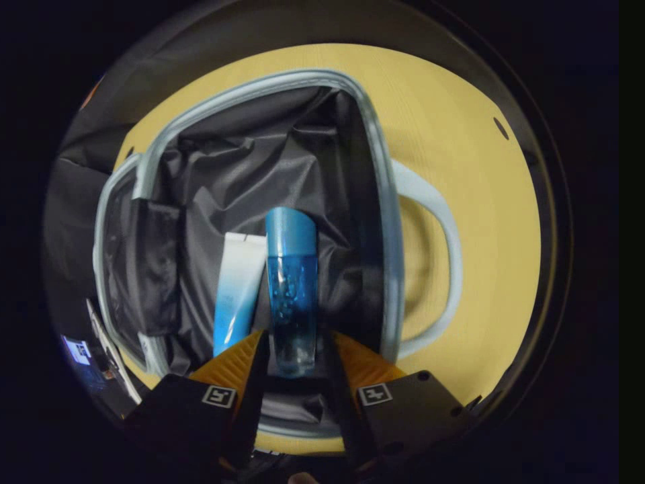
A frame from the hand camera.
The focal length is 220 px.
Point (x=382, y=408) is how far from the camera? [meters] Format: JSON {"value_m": 0.050}
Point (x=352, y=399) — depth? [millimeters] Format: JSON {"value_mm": 63}
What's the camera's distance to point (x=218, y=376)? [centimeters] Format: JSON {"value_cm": 7.0}
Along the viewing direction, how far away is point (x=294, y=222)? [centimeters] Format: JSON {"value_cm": 14.9}
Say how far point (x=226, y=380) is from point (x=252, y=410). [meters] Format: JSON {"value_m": 0.020}
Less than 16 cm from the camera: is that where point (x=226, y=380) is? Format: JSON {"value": true}
